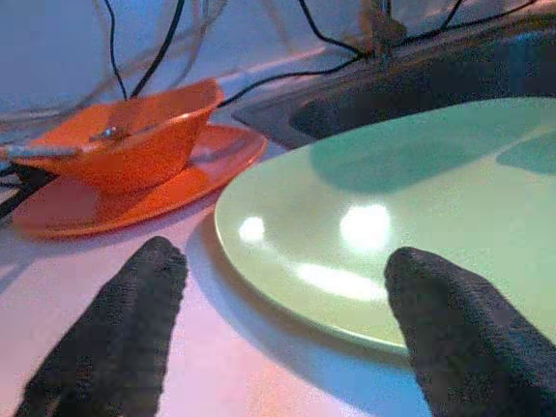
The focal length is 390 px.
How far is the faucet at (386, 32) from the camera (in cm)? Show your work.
Physical span ≈ 5.0 cm
Endpoints: (372, 36), (406, 28)
Span in the image = sqrt((406 - 372)^2 + (36 - 28)^2) = 35 px
Depth = focal length * physical span / span in the image = 390 * 5.0 / 35 = 55.7 cm
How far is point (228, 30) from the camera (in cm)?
53.0
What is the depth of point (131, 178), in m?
0.328
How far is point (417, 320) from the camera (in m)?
0.085
